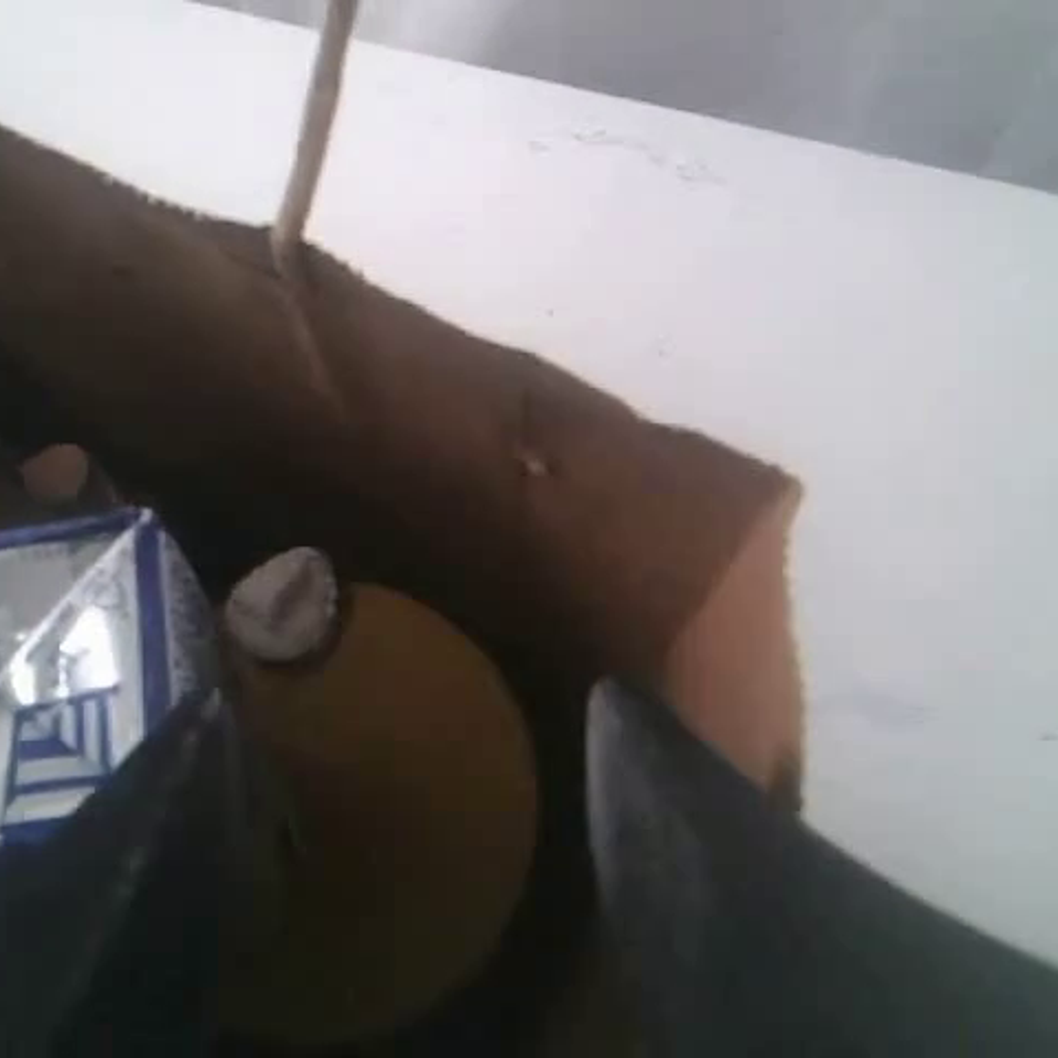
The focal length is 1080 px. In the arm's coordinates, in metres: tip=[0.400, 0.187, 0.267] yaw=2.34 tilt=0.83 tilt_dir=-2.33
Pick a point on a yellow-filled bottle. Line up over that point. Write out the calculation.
Yellow-filled bottle: pixel (395, 818)
Where the gripper would land: (411, 893)
Offset right in the image ≈ -0.003 m
Offset up in the image ≈ 0.013 m
Image right, in the arm's axes = (cos(yaw), sin(yaw)) = (cos(2.34), sin(2.34)) = (-0.696, 0.718)
Image up, in the arm's axes = (-sin(yaw), cos(yaw)) = (-0.718, -0.696)
Move = offset right × image right + offset up × image up = -0.003 × (-0.696, 0.718) + 0.013 × (-0.718, -0.696) = (-0.007, -0.011) m
Goal = tip + move = (0.400, 0.187) + (-0.007, -0.011) = (0.393, 0.176) m
Length of the move = √((-0.007)² + (-0.011)²) = 0.013 m
Already lined up (within 0.02 m)? 0.013 < 0.02, so yes
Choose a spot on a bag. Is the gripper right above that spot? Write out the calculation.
Bag: pixel (133, 309)
Where the gripper would land: (411, 893)
Offset right in the image ≈ -0.047 m
Offset up in the image ≈ 0.086 m
Image right, in the arm's axes = (cos(yaw), sin(yaw)) = (cos(2.34), sin(2.34)) = (-0.696, 0.718)
Image up, in the arm's axes = (-sin(yaw), cos(yaw)) = (-0.718, -0.696)
Move = offset right × image right + offset up × image up = -0.047 × (-0.696, 0.718) + 0.086 × (-0.718, -0.696) = (-0.029, -0.094) m
Goal = tip + move = (0.400, 0.187) + (-0.029, -0.094) = (0.371, 0.093) m
Length of the move = √((-0.029)² + (-0.094)²) = 0.098 m
Lined up (within 0.02 m)? 0.098 ≥ 0.02, so no
